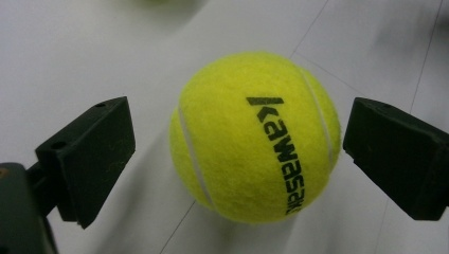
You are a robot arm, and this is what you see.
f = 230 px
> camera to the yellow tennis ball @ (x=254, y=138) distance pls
2.5 inches
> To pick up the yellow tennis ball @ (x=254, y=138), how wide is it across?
2.1 inches
